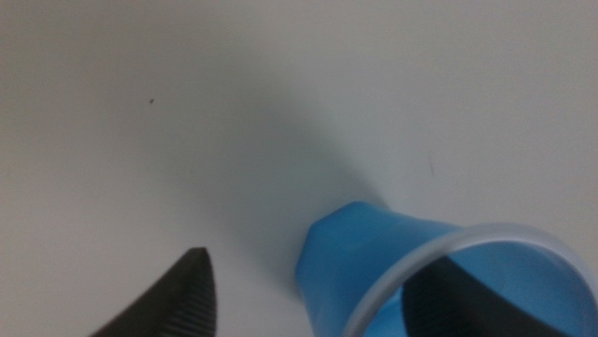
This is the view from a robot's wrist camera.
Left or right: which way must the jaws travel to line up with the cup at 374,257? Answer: Right.
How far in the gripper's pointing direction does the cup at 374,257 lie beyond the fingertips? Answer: 12 millimeters.
